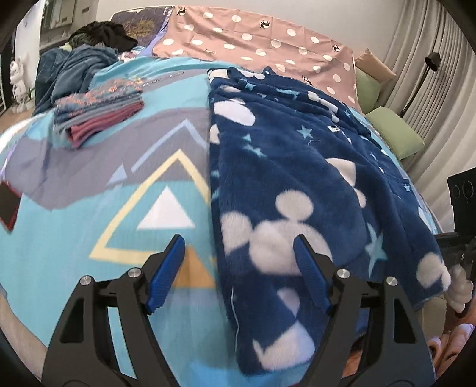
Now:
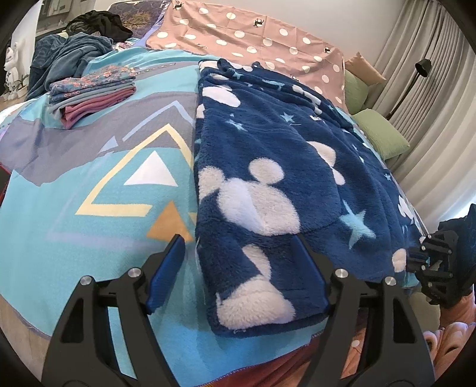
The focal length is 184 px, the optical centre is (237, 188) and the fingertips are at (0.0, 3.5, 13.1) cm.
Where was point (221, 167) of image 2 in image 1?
[245, 206]
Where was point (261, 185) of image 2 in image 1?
[292, 222]
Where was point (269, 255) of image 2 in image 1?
[300, 296]
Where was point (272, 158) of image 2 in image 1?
[299, 189]
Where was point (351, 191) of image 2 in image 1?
[373, 212]
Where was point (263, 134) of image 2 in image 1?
[284, 158]
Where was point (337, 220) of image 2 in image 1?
[363, 250]
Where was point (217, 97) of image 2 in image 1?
[230, 115]
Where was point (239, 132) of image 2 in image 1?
[259, 160]
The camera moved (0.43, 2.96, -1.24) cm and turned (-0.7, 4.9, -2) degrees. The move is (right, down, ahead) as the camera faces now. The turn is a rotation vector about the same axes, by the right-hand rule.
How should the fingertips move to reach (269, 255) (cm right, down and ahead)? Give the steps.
Same point in image 1: (300, 296)
Lens distortion: too large to triangulate
Estimated depth ~ 11.7 cm
Right of the camera ~ 2.2 cm
Down from the camera ~ 4.5 cm
Offset = (right, down, depth) - fingertips = (2.2, 4.5, 11.7) - (0.0, 3.5, 13.1) = (2.2, 1.0, -1.4) cm
Between the fingers? maybe
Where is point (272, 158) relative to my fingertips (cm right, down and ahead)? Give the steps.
Same point in image 1: (299, 189)
Lens distortion: small
Corrected for the turn = (299, 189) rotated by (0.7, -4.9, 2) degrees = (282, 189)
Disparity in y = 189 - 158 = 31 px
Pixels from centre = 189 - 188 = 1 px
Depth = (focal length * move down - pixels from centre * move ahead) / disparity = (184 * 2.96 - 1 * (-1.24)) / 31 = (544.64 - (-1.24)) / 31 = 545.88 / 31 = 17.6 cm
Right of the camera = (x - centre x) * depth / focal length = (272 - 237) * 17.6 / 184 = 3.3 cm
Down from the camera = (y - centre y) * depth / focal length = (158 - 188) * 17.6 / 184 = -2.9 cm
Offset = (right, down, depth) - fingertips = (3.3, -2.9, 17.6) - (0.0, 3.5, 13.1) = (3.3, -6.4, 4.5) cm
Between the fingers? no
